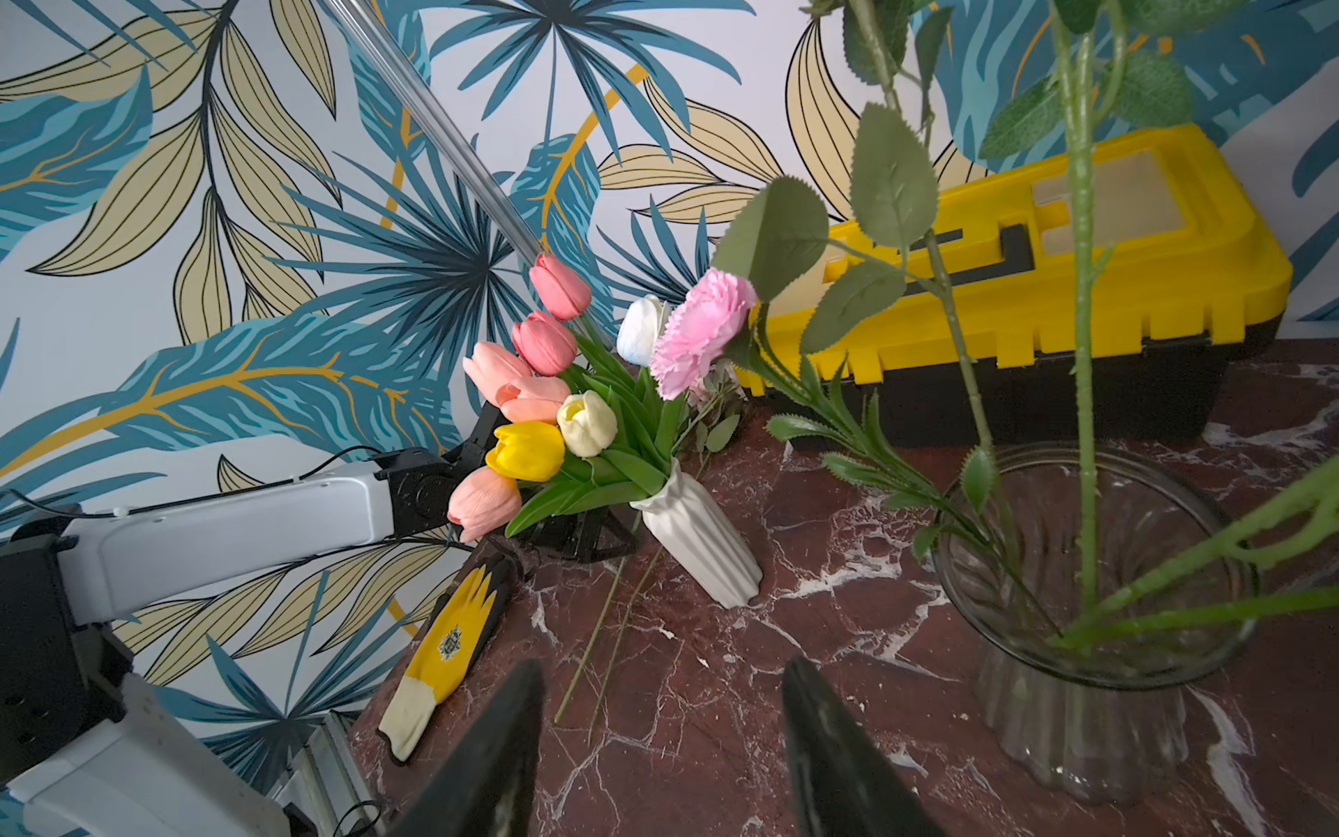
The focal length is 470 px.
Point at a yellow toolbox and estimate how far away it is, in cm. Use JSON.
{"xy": [1192, 286], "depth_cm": 28.6}
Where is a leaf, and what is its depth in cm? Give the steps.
Location: (895, 187)
Edges: (853, 178), (935, 178)
Apparent size = 935 - 853 = 82 px
Physical size: about 3.1 cm
Depth = focal length * physical size / apparent size = 470 * 3.1 / 82 = 17.8 cm
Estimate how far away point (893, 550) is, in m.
0.440
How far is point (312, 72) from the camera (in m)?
0.639
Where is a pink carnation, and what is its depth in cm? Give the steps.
Location: (708, 318)
Edges: (658, 383), (739, 277)
Apparent size = sqrt((739 - 658)^2 + (383 - 277)^2) = 133 px
Physical size: about 5.3 cm
Depth = focal length * physical size / apparent size = 470 * 5.3 / 133 = 18.7 cm
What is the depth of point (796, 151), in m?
0.523
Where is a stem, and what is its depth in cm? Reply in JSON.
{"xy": [625, 556], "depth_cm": 58.5}
